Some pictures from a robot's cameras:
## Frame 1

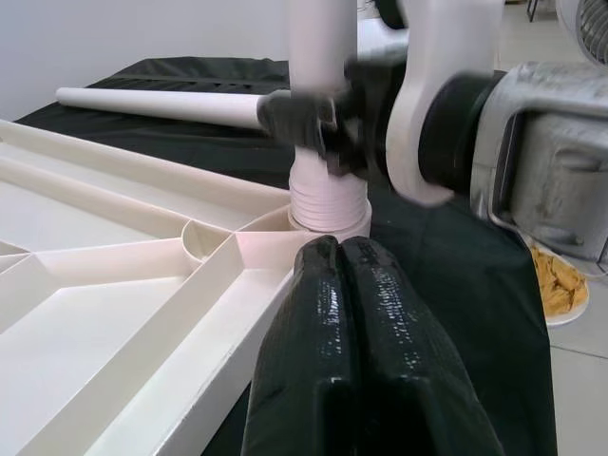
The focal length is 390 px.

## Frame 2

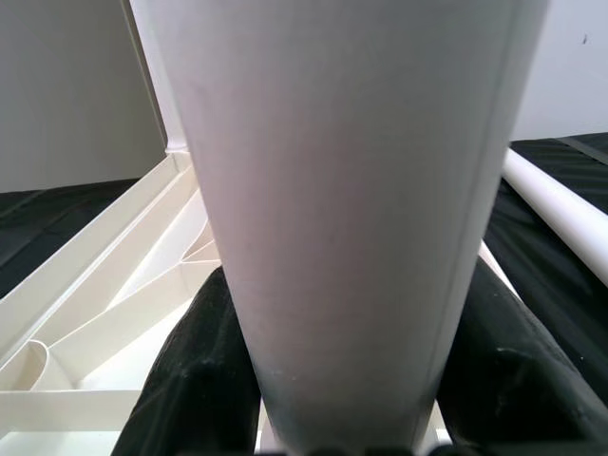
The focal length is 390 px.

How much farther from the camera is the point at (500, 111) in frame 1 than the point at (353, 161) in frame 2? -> 6.6 cm
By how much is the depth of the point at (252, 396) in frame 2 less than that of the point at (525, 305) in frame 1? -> 18.2 cm
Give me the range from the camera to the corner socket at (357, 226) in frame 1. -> 23.5 cm
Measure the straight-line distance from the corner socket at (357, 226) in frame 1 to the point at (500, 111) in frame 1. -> 12.9 cm
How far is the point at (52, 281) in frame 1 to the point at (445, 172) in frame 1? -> 24.5 cm
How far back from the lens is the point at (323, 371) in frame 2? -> 5.6 cm
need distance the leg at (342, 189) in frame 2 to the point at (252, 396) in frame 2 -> 3.9 cm
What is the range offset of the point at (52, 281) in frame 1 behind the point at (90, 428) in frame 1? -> 8.4 cm
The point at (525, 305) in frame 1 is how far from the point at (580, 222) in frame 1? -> 16.5 cm
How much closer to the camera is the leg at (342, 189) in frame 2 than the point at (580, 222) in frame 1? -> 5.5 cm
